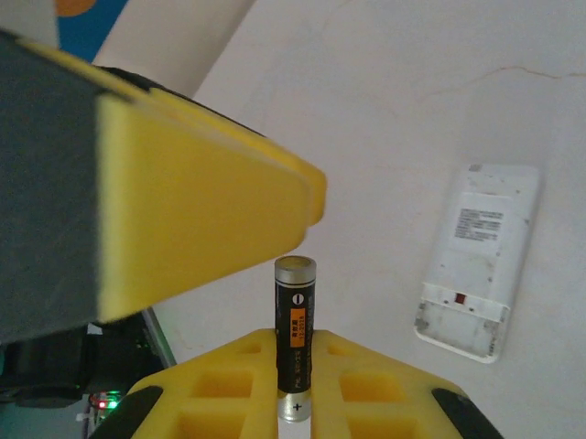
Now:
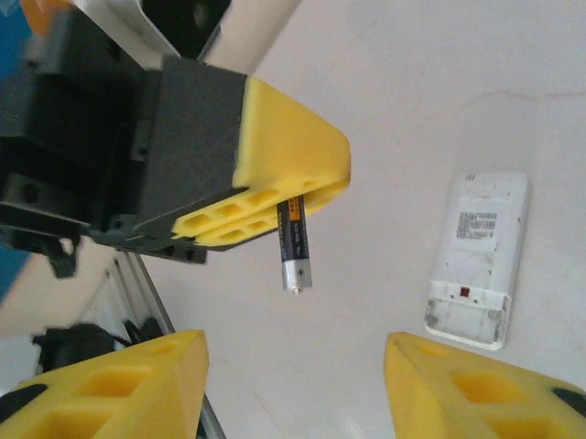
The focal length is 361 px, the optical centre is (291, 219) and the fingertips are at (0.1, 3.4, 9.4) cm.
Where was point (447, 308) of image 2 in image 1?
[439, 314]
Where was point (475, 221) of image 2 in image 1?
[477, 220]
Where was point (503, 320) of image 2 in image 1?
[500, 333]
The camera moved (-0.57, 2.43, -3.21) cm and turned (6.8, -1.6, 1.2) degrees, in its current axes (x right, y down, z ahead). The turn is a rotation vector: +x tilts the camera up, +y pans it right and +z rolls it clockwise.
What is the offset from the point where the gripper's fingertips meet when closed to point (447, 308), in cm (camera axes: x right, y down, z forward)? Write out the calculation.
Match in image 1: (439, 314)
Lens distortion: small
Without the rotation = (439, 314) rotated by (-6.8, 1.6, -1.2) degrees = (460, 360)
Parallax in y = 360 - 308 = 52 px
Pixels from centre = 360 - 219 = 141 px
Depth = (focal length * move down - pixels from centre * move ahead) / parallax = (361 * 2.43 - 141 * (-3.21)) / 52 = (877.23 - (-452.61)) / 52 = 1329.84 / 52 = 25.6 cm
Right of the camera: about 11.2 cm
Down from the camera: about 6.4 cm
From the fingertips = (right, down, depth) - fingertips = (11.2, 6.4, 25.6) - (0.1, 3.4, 9.4) = (11.1, 3.0, 16.2) cm
Between the fingers? no
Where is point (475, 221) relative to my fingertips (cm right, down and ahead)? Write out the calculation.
Match in image 1: (477, 220)
Lens distortion: small
Without the rotation = (477, 220) rotated by (-6.8, 1.6, -1.2) degrees = (492, 259)
Parallax in y = 259 - 221 = 38 px
Pixels from centre = 259 - 219 = 40 px
Depth = (focal length * move down - pixels from centre * move ahead) / parallax = (361 * 2.43 - 40 * (-3.21)) / 38 = (877.23 - (-128.4)) / 38 = 1005.63 / 38 = 26.5 cm
Right of the camera = (x - centre x) * depth / focal length = (475 - 291) * 26.5 / 361 = 13.5 cm
Down from the camera = (y - centre y) * depth / focal length = (221 - 219) * 26.5 / 361 = 0.1 cm
From the fingertips = (right, down, depth) - fingertips = (13.5, 0.1, 26.5) - (0.1, 3.4, 9.4) = (13.4, -3.3, 17.1) cm
Between the fingers? no
